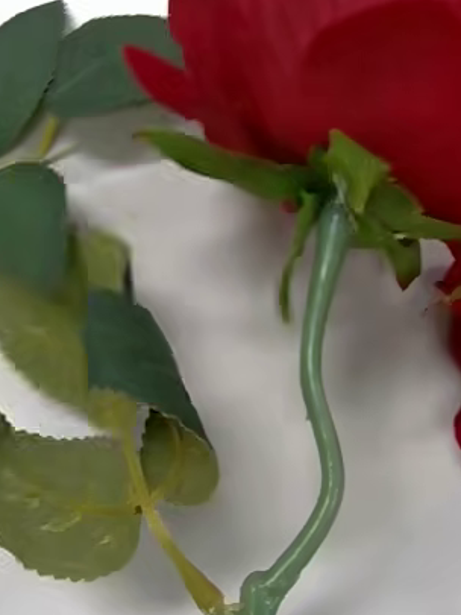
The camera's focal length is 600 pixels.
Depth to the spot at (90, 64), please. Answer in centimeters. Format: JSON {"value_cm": 18.8}
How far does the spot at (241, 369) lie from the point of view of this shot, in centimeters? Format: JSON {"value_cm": 16.8}
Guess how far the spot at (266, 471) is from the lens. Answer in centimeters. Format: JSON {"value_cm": 15.9}
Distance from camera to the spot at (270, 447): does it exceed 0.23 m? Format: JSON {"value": false}
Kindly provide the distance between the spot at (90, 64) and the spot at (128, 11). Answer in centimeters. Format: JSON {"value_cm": 3.5}
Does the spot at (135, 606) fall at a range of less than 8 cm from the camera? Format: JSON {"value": false}
